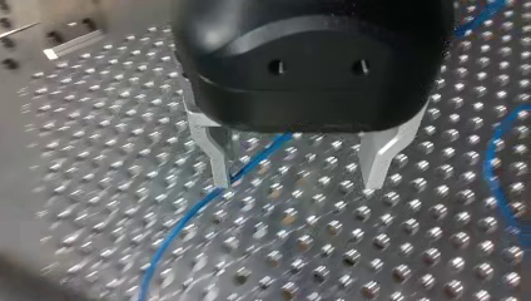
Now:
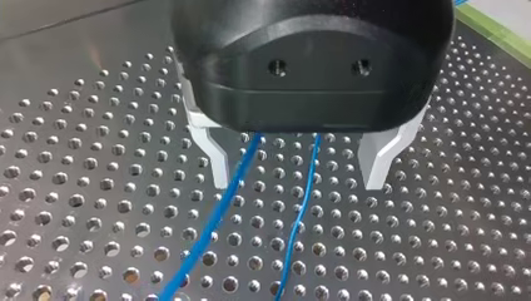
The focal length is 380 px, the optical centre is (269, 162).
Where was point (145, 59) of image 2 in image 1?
out of view
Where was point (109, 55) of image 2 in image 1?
out of view
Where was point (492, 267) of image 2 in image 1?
out of view
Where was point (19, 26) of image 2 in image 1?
out of view
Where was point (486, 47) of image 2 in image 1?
out of view
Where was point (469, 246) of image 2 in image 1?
out of view
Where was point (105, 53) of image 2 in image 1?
out of view
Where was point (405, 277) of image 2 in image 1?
out of view
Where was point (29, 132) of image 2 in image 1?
out of view
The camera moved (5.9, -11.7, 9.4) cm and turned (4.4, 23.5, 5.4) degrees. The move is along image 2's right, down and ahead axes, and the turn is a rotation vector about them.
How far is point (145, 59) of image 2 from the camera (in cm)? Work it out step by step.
Same point in image 1: out of view, so can't triangulate
Depth ≈ 31.7 cm
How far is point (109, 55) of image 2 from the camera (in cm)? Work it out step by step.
Same point in image 1: out of view, so can't triangulate
Depth ≈ 31.0 cm
